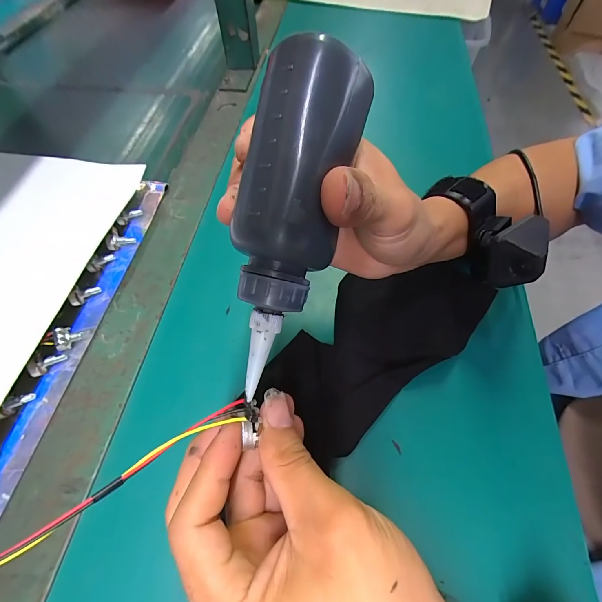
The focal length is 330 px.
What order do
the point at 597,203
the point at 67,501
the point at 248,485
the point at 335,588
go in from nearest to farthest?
1. the point at 335,588
2. the point at 248,485
3. the point at 67,501
4. the point at 597,203

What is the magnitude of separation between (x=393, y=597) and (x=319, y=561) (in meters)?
0.026

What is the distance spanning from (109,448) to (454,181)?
304 millimetres

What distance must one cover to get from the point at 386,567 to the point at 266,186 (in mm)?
140

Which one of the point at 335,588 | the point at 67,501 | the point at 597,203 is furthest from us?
the point at 597,203

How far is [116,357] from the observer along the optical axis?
0.257 metres

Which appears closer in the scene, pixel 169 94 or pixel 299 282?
pixel 299 282

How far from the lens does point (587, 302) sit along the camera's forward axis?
47.8 cm

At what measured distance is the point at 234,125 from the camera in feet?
1.362

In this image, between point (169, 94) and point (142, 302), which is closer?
point (142, 302)

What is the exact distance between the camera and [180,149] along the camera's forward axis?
408mm

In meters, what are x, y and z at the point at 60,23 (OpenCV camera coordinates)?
(-0.485, -0.561, 0.659)

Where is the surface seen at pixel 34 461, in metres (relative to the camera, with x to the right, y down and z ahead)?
(-0.181, 0.109, 0.223)

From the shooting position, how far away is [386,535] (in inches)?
4.76

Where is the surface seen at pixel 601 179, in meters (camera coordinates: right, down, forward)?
(0.226, -0.092, 0.246)

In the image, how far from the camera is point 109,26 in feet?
2.405

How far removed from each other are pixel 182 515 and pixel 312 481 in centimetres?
4.9

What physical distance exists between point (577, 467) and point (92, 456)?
41.1 centimetres

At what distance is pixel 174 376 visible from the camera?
0.247 meters

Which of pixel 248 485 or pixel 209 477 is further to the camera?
pixel 248 485

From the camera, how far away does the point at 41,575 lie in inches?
7.50

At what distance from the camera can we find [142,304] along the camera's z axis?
0.282 meters

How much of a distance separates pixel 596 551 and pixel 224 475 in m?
0.348
